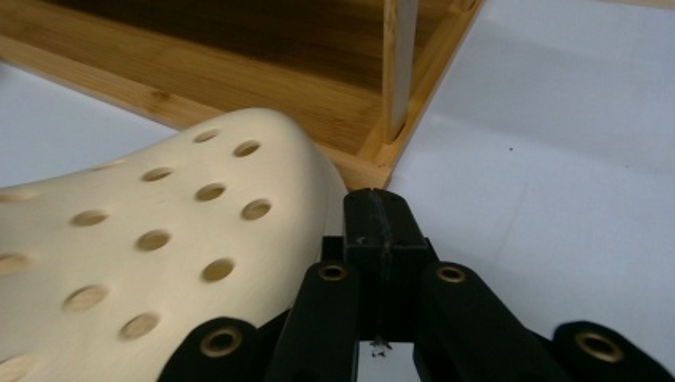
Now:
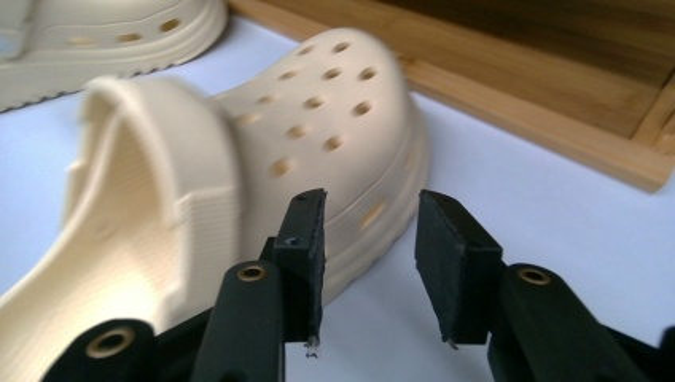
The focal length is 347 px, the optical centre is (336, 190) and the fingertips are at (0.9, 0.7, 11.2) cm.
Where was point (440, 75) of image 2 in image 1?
[190, 107]
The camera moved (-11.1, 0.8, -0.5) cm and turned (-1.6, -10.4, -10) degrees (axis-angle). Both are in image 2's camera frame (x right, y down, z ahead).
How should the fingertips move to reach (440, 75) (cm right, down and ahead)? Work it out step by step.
Match in image 1: (190, 107)
Lens distortion: small
Corrected for the turn = (190, 107) rotated by (1.6, 10.4, 10) degrees = (275, 84)
Shift in x = 275 - 440 = -165 px
Pixels from centre = 275 - 336 = -61 px
Depth = (focal length * move right - pixels from centre * move ahead) / shift = (347 * (-11.1) - (-61) * (-0.5)) / (-165) = (-3851.7 - 30.5) / (-165) = -3882.2 / (-165) = 23.5 cm
Right of the camera = (x - centre x) * depth / focal length = (440 - 336) * 23.5 / 347 = 7.0 cm
Down from the camera = (y - centre y) * depth / focal length = (75 - 190) * 23.5 / 347 = -7.8 cm
Offset = (right, down, depth) - fingertips = (7.0, -7.8, 23.5) - (0.9, 0.7, 11.2) = (6.1, -8.5, 12.3) cm
Would closing now pinch that exact spot? no
